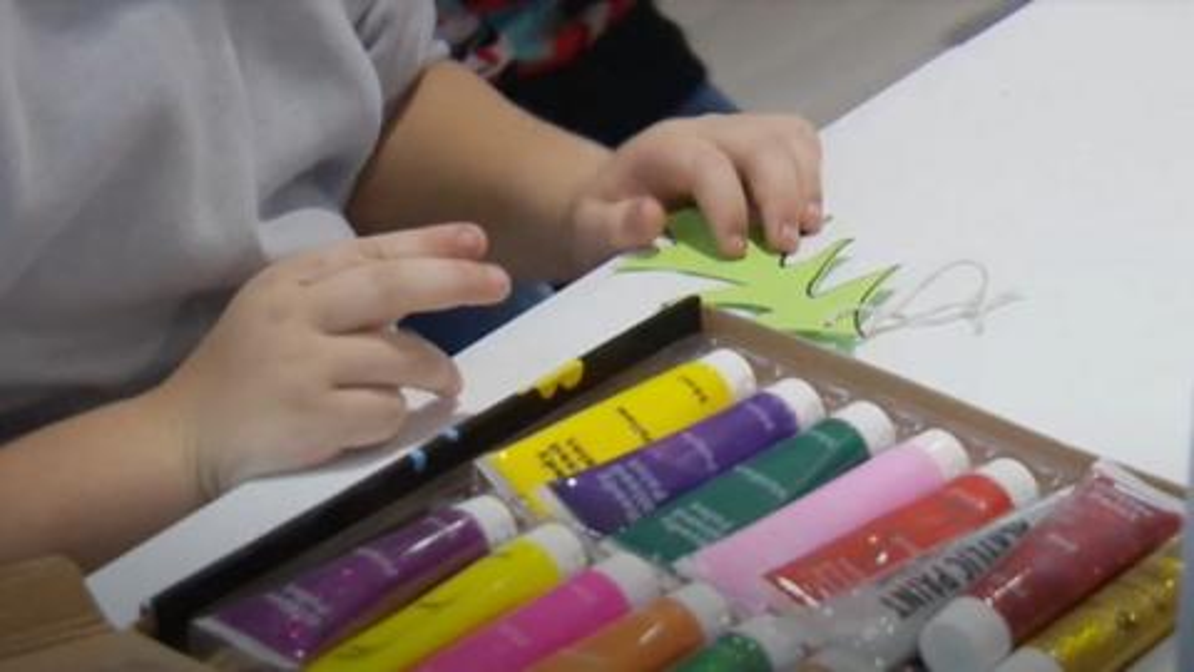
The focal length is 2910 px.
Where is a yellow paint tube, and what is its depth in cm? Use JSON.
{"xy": [620, 424], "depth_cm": 90.8}
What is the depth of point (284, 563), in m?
0.859
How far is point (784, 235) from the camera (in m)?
1.028
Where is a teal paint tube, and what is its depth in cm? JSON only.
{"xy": [759, 484], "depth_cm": 87.1}
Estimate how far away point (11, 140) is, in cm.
99.8
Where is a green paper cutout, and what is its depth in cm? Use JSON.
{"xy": [769, 282], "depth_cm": 100.0}
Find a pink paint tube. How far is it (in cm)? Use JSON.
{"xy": [824, 516], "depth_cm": 85.6}
